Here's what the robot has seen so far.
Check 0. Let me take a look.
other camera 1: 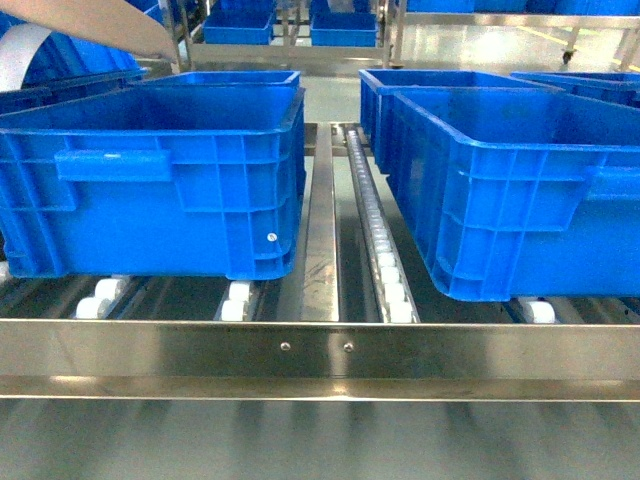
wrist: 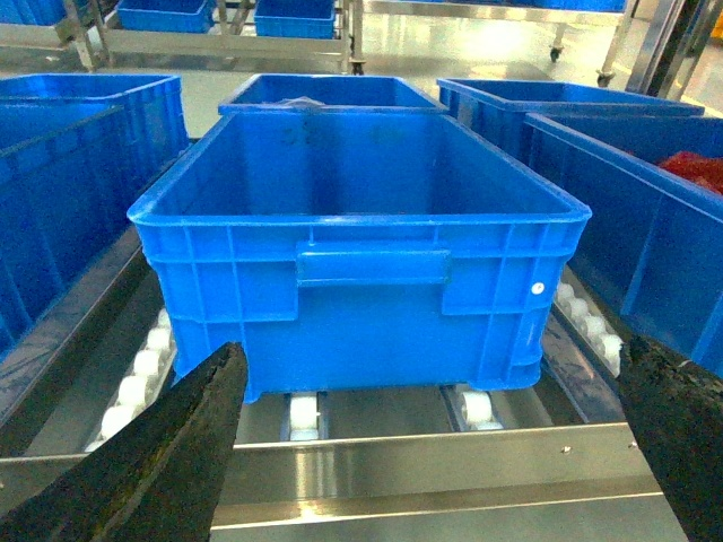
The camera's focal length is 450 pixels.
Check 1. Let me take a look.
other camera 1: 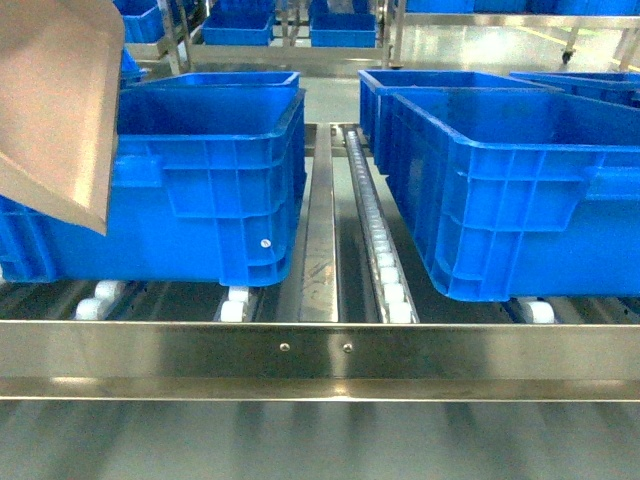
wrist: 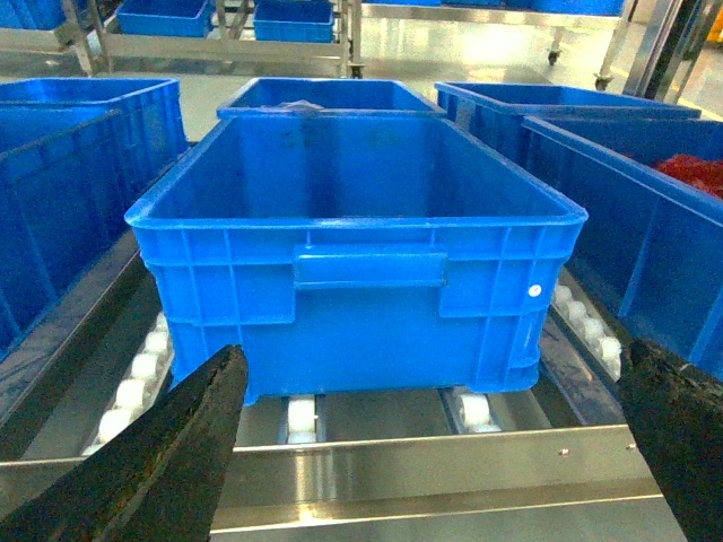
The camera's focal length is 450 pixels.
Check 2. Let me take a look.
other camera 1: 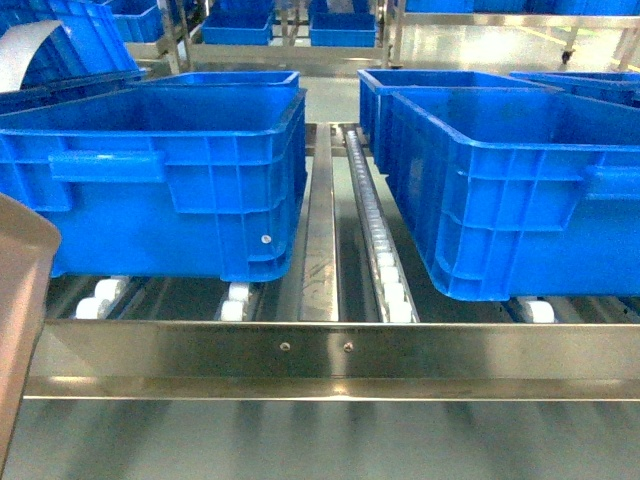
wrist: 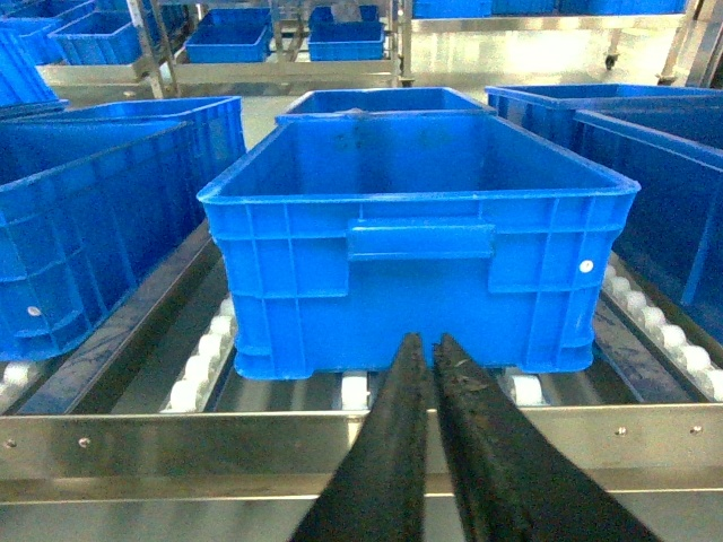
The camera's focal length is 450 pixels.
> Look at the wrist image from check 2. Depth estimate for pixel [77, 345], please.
approximately 43 centimetres
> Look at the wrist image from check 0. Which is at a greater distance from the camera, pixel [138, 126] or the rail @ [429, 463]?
pixel [138, 126]
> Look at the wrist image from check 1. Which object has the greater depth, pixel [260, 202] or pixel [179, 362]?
pixel [260, 202]
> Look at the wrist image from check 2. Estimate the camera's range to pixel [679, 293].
approximately 50 centimetres
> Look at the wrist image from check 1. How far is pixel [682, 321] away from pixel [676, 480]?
approximately 41 centimetres
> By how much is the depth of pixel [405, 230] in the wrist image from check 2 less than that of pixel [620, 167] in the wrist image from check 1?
18 centimetres
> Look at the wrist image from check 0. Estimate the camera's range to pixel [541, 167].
approximately 70 centimetres
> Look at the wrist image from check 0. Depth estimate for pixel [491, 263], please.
approximately 33 centimetres
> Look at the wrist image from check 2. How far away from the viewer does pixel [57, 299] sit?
approximately 42 centimetres
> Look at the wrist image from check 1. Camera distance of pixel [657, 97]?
approximately 97 centimetres
